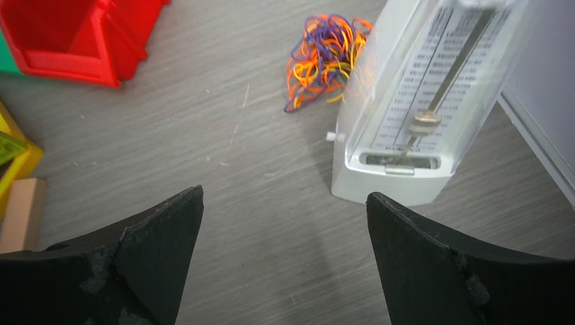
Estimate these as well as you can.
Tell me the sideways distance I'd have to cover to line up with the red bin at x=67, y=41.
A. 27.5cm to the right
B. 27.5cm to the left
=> B.
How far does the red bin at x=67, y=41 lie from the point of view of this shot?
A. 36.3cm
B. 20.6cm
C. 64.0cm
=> A.
